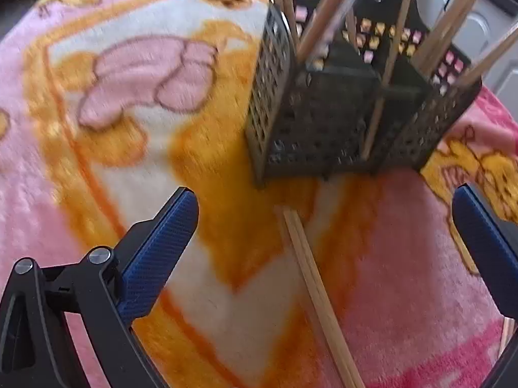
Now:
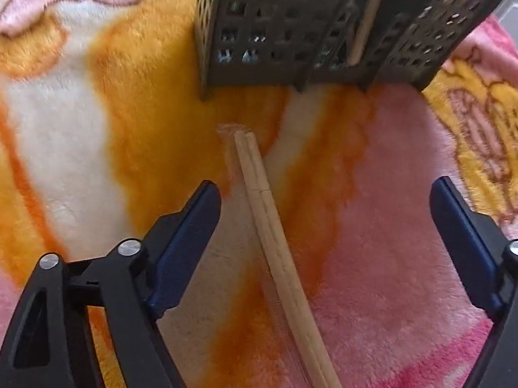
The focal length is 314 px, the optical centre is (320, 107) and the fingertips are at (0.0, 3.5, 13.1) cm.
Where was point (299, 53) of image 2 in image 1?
[325, 155]
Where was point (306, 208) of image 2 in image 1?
[334, 261]
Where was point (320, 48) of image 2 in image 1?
[340, 151]
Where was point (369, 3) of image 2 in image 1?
[373, 119]
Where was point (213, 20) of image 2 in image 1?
[269, 139]
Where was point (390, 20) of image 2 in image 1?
[388, 128]
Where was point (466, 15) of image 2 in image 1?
[448, 113]
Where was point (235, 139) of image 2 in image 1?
[284, 214]
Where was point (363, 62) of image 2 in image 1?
[371, 157]
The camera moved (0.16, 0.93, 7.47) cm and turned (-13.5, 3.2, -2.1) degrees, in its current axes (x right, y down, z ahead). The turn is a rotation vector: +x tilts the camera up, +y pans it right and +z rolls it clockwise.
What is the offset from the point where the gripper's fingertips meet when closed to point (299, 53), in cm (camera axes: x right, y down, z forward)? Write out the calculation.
In image 1: (325, 155)
Lens distortion: too large to triangulate
Depth by eye ≈ 16.9 cm
Right of the camera = (x − centre x) × depth / focal length = (299 − 320) × 16.9 / 314 = -1.1 cm
Down from the camera = (y − centre y) × depth / focal length = (53 − 107) × 16.9 / 314 = -2.9 cm
From the fingertips = (right, down, depth) − fingertips = (-1.1, -2.9, 16.9) − (0.0, 3.5, 13.1) = (-1.1, -6.4, 3.8) cm
Is that point where the fingertips would close? no
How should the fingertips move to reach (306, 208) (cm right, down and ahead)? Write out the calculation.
In image 1: (334, 261)
Lens distortion: too large to triangulate
Depth by eye ≈ 14.4 cm
Right of the camera ≈ -0.7 cm
Down from the camera ≈ 4.9 cm
From the fingertips = (right, down, depth) − fingertips = (-0.7, 4.9, 14.4) − (0.0, 3.5, 13.1) = (-0.7, 1.4, 1.3) cm
Is that point where the fingertips would close? maybe
